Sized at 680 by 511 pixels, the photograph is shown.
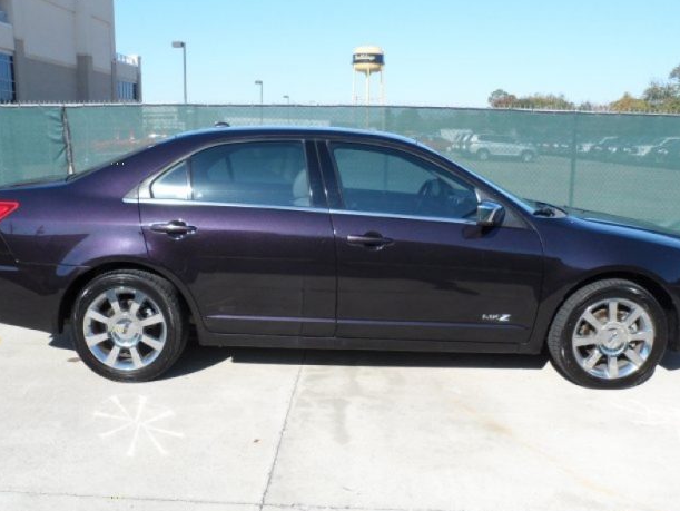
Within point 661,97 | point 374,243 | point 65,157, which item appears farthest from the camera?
point 661,97

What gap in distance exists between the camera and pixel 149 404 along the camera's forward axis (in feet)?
13.4

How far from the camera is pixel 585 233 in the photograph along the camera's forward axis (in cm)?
446

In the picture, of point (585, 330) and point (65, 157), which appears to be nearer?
point (585, 330)

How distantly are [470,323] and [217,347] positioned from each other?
2.04m

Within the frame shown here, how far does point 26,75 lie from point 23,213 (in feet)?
163

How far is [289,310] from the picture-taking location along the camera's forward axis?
14.4 feet

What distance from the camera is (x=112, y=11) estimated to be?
6281 centimetres

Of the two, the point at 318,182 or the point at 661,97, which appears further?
the point at 661,97

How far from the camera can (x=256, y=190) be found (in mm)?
4419

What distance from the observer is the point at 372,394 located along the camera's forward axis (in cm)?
431

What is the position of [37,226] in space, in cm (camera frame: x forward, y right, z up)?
(436, -200, 19)

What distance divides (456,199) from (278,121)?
20.2 ft

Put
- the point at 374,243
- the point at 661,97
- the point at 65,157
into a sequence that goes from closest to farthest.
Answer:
the point at 374,243, the point at 65,157, the point at 661,97

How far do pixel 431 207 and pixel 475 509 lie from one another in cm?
205

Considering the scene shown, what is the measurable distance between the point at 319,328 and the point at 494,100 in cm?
6340

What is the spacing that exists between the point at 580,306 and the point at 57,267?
3.46m

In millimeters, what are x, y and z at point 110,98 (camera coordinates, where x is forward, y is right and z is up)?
(64151, -22148, 15139)

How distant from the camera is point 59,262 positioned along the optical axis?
4.32 metres

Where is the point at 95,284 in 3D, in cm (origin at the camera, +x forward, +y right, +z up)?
(433, -161, -19)

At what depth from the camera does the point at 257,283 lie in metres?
4.34

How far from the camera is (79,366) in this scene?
4.73 m

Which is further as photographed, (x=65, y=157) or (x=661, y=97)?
(x=661, y=97)
